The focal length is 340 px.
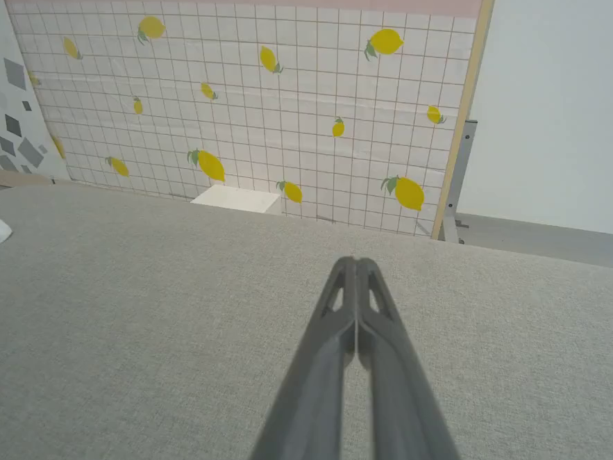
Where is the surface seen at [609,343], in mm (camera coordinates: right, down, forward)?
(273, 103, 273)

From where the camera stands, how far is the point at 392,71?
2.373 ft

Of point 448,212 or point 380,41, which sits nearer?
point 380,41

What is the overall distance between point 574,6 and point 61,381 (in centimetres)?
106.6

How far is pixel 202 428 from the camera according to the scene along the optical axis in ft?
0.728

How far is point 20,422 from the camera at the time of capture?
22.7cm

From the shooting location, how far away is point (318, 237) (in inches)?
16.07

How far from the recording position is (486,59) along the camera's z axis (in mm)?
789

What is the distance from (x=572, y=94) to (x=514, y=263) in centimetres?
67.6

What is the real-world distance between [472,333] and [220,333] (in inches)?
8.48

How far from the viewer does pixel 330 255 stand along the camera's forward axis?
0.376 meters

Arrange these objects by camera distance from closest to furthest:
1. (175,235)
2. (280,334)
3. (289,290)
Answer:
(280,334), (289,290), (175,235)

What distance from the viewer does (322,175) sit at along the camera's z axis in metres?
0.906

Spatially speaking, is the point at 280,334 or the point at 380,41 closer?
the point at 280,334

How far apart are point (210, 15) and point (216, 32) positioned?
0.035 m

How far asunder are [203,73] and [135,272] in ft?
2.211

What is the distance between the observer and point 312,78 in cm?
79.1

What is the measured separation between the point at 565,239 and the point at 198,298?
1.073 meters

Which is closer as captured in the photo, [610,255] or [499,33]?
[499,33]

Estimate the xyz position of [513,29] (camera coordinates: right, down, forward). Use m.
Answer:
(0.480, -0.469, 0.743)

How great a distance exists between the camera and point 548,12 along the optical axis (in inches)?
27.69

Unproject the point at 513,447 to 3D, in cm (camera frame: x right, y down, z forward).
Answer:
(13.5, 14.4, 20.5)

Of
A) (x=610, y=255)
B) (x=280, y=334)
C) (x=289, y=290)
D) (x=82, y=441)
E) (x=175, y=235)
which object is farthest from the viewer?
(x=610, y=255)
